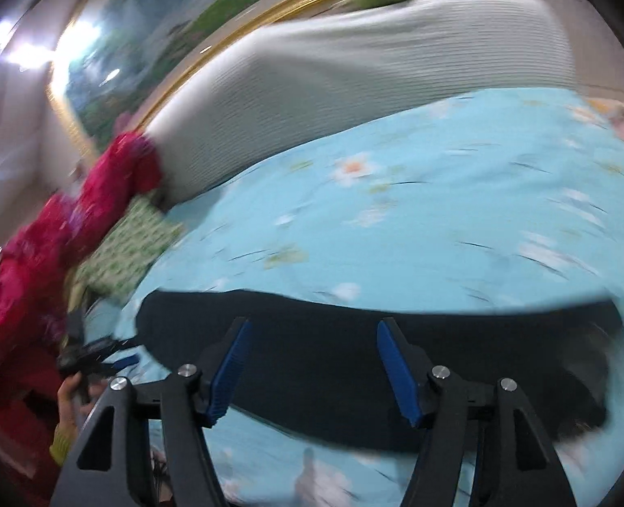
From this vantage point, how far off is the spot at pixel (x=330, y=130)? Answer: 22.9in
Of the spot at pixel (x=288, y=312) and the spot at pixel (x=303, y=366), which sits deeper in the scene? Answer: The spot at pixel (x=288, y=312)
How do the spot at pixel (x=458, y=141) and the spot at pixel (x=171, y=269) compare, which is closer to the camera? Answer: The spot at pixel (x=458, y=141)
